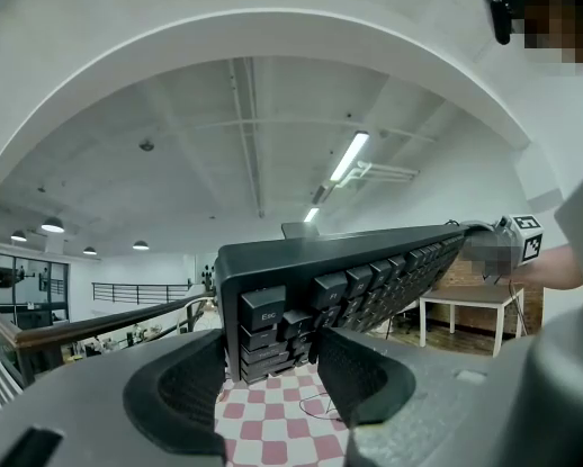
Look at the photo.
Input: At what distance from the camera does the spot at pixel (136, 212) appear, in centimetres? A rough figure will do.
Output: 425 cm
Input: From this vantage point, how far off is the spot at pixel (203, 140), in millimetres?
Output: 2715 mm
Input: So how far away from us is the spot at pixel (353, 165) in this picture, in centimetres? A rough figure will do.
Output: 290 cm
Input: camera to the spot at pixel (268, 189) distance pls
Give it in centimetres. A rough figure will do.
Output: 451 cm
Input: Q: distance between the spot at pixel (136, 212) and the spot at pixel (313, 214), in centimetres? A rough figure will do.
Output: 573 cm
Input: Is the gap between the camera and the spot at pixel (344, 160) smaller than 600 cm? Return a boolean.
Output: True
